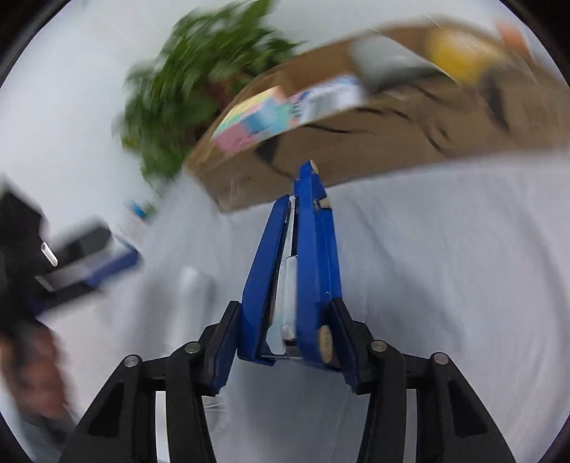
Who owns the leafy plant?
Can't tell from the photo
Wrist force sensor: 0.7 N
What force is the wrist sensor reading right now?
0.7 N
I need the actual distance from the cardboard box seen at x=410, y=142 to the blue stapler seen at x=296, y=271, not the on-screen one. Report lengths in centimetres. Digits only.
13.7
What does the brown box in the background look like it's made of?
Cardboard, it seems
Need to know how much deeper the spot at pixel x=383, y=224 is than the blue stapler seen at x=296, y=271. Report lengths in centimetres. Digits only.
3.2
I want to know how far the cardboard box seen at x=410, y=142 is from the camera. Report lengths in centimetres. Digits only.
14.0
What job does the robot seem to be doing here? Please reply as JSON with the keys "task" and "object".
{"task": "gripping or handling an object", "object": "blue item that looks like a stapler"}
